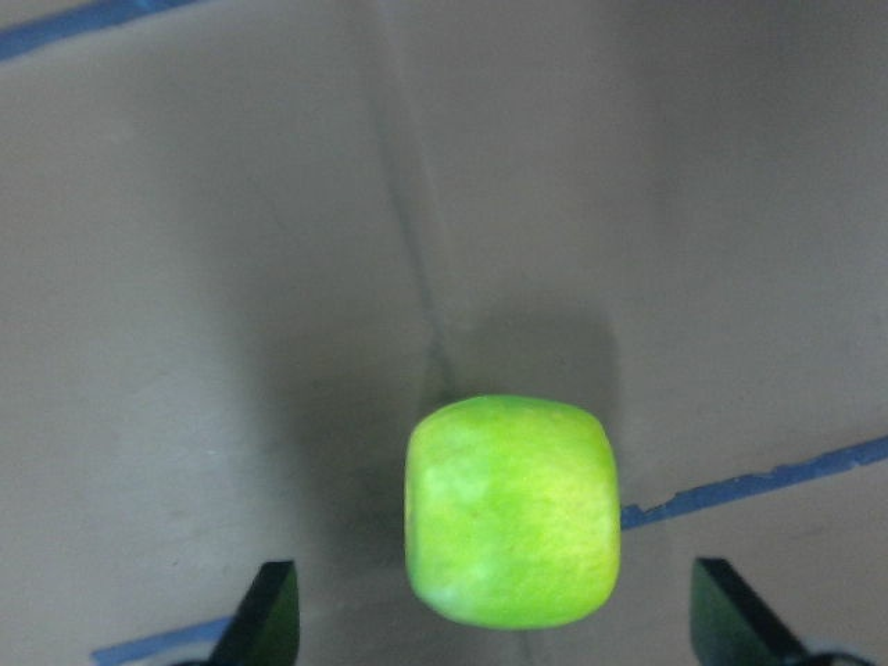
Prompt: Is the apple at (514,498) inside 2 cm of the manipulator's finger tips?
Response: no

